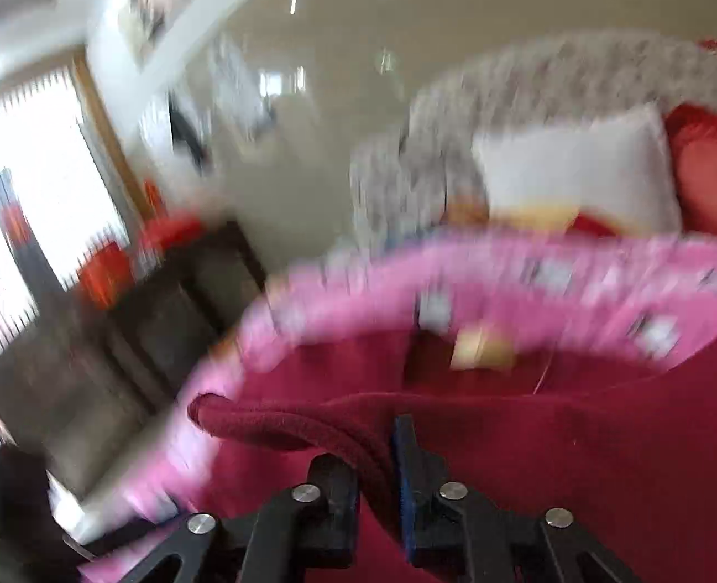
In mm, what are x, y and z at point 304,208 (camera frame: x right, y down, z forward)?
(-235, -369, 1462)

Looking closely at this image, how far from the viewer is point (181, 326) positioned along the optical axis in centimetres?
224.6

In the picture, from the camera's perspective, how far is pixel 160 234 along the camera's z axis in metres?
1.620

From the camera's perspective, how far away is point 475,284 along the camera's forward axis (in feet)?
0.944

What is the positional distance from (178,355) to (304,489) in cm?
250.3

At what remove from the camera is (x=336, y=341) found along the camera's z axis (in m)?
0.257

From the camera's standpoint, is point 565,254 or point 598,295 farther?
point 565,254

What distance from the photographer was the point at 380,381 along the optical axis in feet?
0.707

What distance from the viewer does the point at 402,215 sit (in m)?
0.841

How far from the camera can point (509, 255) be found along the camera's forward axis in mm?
320

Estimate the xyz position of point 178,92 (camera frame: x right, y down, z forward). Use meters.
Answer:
(-0.957, -1.105, 1.416)

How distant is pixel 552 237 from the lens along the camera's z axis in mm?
340

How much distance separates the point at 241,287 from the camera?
1994 millimetres

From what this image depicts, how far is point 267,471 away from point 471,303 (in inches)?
7.93

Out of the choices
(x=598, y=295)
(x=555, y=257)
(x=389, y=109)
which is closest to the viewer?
(x=598, y=295)

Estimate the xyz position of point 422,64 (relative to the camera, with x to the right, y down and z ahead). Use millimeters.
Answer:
(187, -721, 889)

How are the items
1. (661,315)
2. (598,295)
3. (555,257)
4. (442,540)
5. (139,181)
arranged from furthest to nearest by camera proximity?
(139,181) > (555,257) > (598,295) > (661,315) > (442,540)

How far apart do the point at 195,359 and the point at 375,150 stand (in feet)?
6.795

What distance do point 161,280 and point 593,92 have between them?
167.3 cm

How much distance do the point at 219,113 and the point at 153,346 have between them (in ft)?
5.130

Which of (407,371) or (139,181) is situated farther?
(139,181)

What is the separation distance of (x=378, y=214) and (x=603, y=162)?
1.896 ft

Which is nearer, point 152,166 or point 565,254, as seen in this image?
point 565,254
